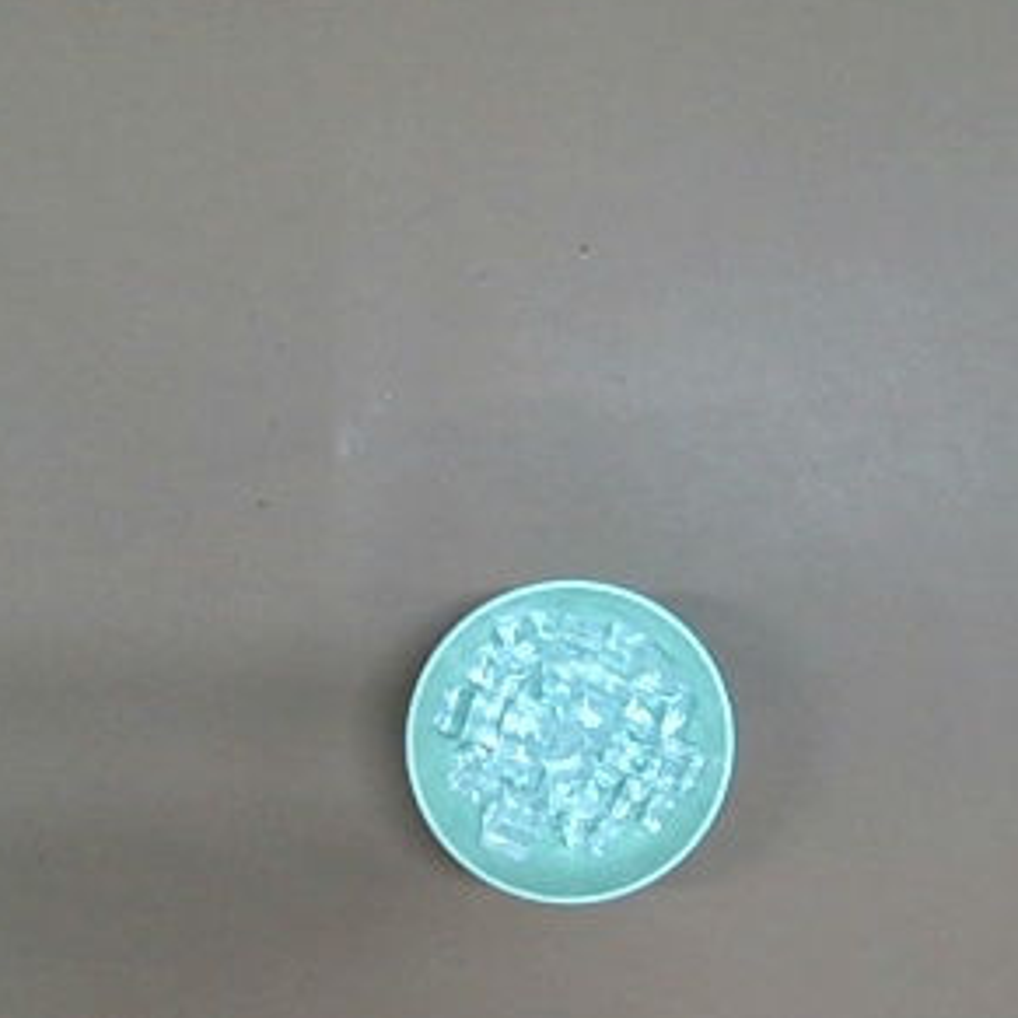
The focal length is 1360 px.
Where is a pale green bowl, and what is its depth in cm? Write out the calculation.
Position in the image: (432, 757)
Endpoints: (407, 743), (736, 743)
Size in the image = 736 − 407 = 329 px
True size ≈ 13.8 cm
Distance from the camera = focal length × true size / size in the image = 1360 × 13.8 / 329 = 57.0 cm
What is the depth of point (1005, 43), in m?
0.585
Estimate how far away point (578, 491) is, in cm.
59.7
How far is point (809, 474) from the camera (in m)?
0.602
